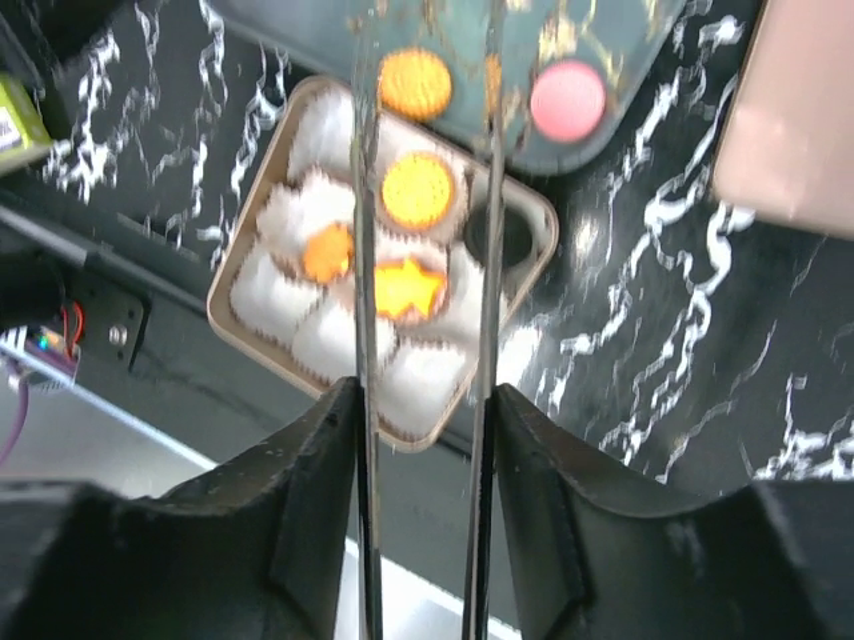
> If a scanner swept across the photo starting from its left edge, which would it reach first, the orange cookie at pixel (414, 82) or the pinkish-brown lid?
The orange cookie.
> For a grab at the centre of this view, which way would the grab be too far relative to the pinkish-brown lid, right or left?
Left.
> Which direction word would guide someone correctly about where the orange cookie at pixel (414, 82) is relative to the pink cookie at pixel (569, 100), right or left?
Left.
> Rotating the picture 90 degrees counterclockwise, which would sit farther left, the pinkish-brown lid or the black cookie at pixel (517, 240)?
The pinkish-brown lid.
